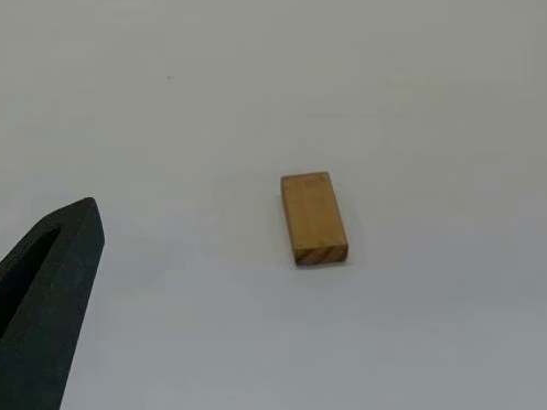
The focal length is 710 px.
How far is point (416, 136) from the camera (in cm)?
47.6
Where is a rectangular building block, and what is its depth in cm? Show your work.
Pixel: (314, 217)
Endpoints: (287, 225), (340, 214)
Apparent span = √((340 − 287)² + (225 − 214)²) = 54 px
Actual span ≈ 3.0 cm
Depth = focal length × actual span / apparent span = 710 × 3.0 / 54 = 39.4 cm
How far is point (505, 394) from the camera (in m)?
0.341
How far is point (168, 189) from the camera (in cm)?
43.8
